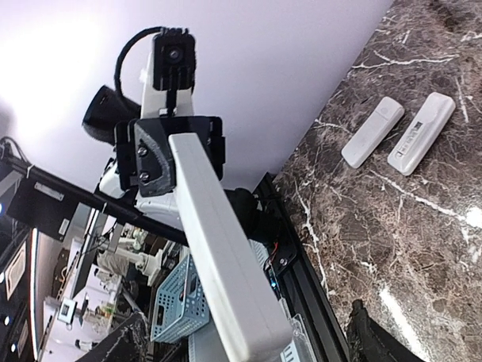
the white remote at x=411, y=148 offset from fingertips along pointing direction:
25.1 cm.
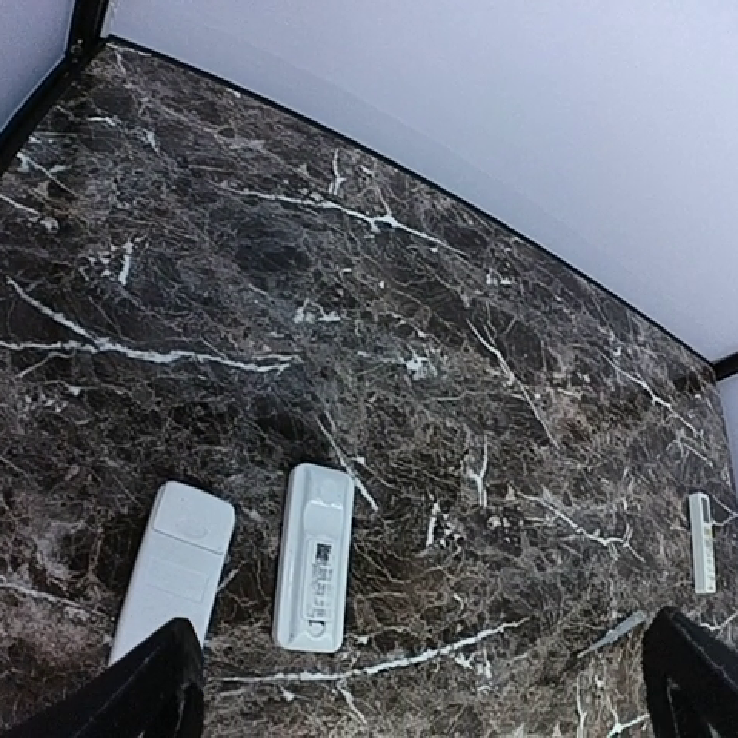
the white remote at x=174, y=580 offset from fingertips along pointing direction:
14.2 cm.
